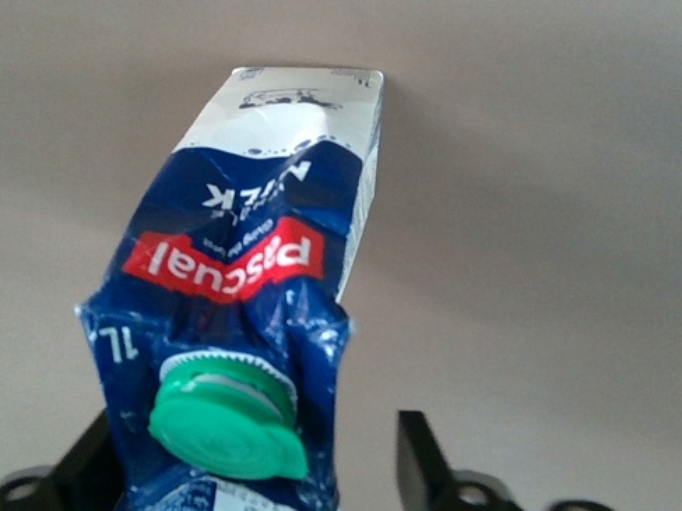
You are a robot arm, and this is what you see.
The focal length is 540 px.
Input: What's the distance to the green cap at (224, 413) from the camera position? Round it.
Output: Its depth is about 4 in.
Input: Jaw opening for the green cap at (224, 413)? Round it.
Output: Around 1 in, I'd say.
